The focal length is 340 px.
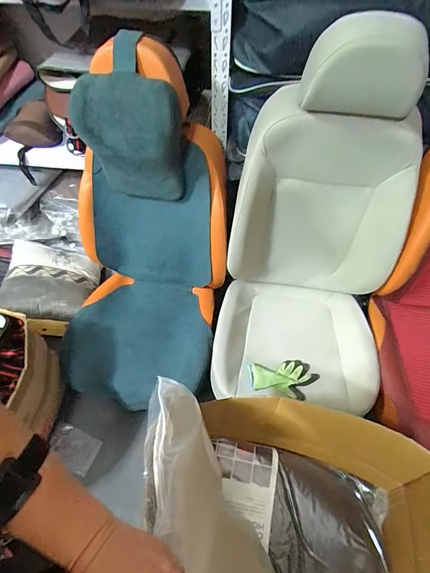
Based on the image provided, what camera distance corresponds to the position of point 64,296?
4.485 feet

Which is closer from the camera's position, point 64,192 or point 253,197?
point 253,197

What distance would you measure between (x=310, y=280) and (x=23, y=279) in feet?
3.58

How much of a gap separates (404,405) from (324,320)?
1.169 ft

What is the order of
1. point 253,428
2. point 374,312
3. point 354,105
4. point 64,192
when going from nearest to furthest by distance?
1. point 354,105
2. point 253,428
3. point 374,312
4. point 64,192

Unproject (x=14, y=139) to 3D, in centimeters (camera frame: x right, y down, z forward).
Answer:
(-75.7, -55.4, 128.4)

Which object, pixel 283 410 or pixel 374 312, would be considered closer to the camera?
pixel 283 410

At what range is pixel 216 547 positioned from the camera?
1.757ft

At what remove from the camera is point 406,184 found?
2.968 ft

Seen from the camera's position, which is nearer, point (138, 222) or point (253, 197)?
point (253, 197)

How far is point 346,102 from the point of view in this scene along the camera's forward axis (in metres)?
0.75

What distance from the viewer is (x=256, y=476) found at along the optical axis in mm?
876

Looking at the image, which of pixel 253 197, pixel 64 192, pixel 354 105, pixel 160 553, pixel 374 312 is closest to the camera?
pixel 160 553

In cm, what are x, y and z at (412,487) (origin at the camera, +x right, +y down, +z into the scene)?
(43.9, 44.8, 76.8)

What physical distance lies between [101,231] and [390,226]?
98.4 centimetres

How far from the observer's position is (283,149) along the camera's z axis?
2.803 feet

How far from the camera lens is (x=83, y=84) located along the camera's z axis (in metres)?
0.79

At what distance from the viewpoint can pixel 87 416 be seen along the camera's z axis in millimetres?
1232

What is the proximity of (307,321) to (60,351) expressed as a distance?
92.4 cm

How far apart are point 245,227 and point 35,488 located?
2.954 feet

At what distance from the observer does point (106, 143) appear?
3.032 feet

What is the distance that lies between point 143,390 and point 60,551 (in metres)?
0.84

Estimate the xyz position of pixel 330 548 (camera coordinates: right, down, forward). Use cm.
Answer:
(27.0, 61.5, 81.2)
